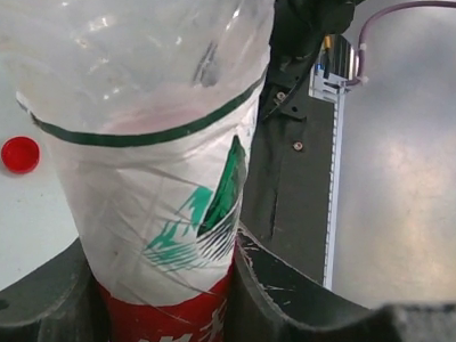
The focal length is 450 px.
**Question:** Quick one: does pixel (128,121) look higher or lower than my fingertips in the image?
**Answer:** Pixel (128,121) is higher in the image.

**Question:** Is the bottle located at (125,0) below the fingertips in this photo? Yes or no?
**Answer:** No.

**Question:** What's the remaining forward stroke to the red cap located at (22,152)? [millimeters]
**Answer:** 175 millimeters or so.

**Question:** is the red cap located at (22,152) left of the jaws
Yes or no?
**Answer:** Yes.

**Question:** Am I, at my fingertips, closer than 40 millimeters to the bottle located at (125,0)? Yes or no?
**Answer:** No.

